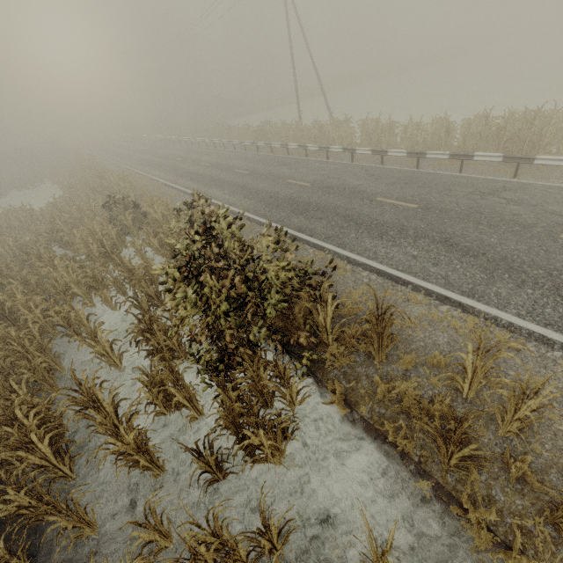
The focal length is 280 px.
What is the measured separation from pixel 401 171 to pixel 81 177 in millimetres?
28887

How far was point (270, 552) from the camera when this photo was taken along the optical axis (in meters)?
3.78

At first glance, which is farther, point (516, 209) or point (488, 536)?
point (516, 209)

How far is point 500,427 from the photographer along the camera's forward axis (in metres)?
4.46

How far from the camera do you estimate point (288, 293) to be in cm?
518

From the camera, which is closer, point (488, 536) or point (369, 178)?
point (488, 536)

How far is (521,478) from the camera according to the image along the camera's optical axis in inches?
163

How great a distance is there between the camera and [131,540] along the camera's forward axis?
4.79 m

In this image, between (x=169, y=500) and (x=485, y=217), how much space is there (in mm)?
11178

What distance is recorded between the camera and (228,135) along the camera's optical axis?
102ft

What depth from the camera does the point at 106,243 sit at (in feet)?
40.0

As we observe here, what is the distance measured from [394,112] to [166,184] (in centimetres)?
2325

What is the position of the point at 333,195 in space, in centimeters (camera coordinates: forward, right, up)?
(1281, 238, 390)

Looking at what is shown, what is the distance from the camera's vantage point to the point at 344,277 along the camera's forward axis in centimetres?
858

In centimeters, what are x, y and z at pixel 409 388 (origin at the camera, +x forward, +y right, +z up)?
(506, 230, -192)

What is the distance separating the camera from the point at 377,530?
4.33 m

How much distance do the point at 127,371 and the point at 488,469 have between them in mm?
8226

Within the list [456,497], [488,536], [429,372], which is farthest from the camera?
[429,372]

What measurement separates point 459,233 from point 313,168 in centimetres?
1016

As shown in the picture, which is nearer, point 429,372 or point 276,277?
point 276,277

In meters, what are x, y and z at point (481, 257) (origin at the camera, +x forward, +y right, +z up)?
(7.66, 5.44, 0.66)

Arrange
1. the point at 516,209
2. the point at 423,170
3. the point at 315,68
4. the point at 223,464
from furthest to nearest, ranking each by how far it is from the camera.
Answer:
the point at 315,68 → the point at 423,170 → the point at 516,209 → the point at 223,464
